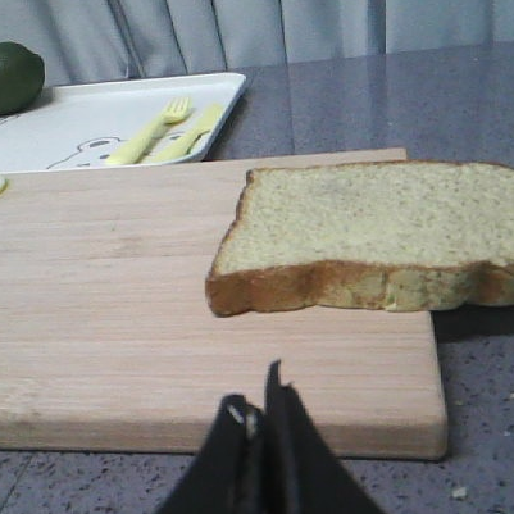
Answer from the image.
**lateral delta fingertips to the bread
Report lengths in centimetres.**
right: 6.0

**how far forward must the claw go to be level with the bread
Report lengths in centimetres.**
15.2

